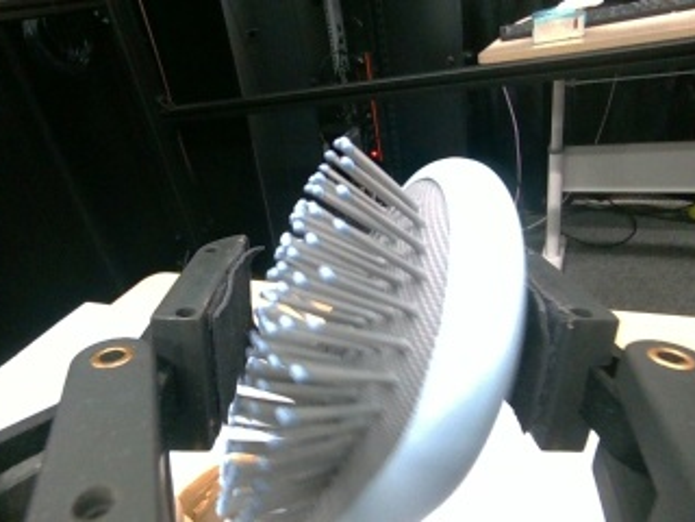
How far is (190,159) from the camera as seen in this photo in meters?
1.383

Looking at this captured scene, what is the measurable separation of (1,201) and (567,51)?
124.4 centimetres

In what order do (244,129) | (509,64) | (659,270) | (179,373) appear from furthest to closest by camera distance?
(659,270) > (244,129) > (509,64) > (179,373)

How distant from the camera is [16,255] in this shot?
42.81 inches

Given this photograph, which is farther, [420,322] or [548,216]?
[548,216]

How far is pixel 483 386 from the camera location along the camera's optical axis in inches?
3.00

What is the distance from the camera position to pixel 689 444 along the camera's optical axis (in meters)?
0.056

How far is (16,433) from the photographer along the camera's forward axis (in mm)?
65

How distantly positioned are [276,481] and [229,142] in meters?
1.313

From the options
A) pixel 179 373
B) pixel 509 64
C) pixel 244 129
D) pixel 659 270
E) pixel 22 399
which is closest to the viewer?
pixel 179 373

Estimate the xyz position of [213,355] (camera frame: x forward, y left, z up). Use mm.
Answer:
(79, 23, -16)

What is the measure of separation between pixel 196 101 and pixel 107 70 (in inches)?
9.66

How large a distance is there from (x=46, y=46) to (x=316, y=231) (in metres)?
1.330

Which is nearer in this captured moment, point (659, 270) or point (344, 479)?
point (344, 479)

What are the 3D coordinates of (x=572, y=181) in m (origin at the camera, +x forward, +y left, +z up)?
(1.526, -0.708, 0.251)

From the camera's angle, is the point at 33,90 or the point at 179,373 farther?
the point at 33,90

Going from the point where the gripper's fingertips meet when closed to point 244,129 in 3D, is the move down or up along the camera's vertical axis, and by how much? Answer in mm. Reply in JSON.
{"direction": "up", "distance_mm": 362}

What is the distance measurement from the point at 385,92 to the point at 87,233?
2.892 ft

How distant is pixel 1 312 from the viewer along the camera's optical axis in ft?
3.488

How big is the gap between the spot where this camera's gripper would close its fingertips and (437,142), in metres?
1.591

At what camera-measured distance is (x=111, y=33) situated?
1.178m

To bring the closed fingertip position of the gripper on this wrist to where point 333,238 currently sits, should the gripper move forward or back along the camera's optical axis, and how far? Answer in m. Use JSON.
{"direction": "back", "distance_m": 0.021}

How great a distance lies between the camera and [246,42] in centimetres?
125.0

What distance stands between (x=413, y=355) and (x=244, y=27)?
4.457 feet

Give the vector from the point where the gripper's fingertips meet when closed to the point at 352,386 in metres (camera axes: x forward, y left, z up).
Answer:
(-0.030, 0.002, -0.015)

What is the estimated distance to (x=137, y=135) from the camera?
1.325m

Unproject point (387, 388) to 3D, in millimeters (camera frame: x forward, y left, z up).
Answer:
(81, -7, -22)
